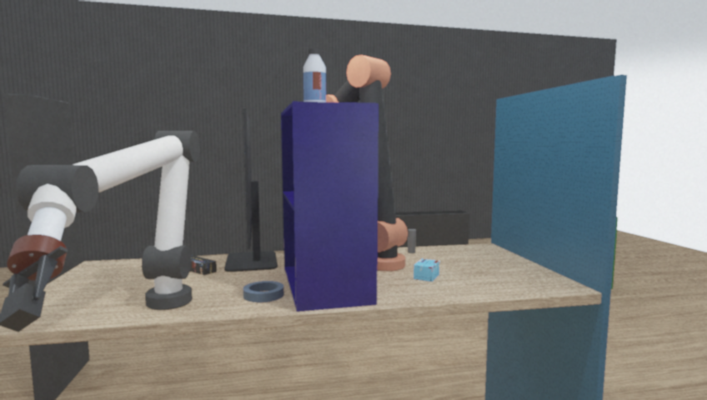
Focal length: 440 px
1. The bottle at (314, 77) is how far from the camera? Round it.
110 centimetres
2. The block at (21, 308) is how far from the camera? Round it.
58 centimetres
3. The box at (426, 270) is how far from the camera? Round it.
130 centimetres
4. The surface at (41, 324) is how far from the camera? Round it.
99 centimetres
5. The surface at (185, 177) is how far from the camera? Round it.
116 centimetres
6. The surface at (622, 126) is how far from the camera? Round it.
113 centimetres
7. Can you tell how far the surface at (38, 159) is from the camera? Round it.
193 centimetres
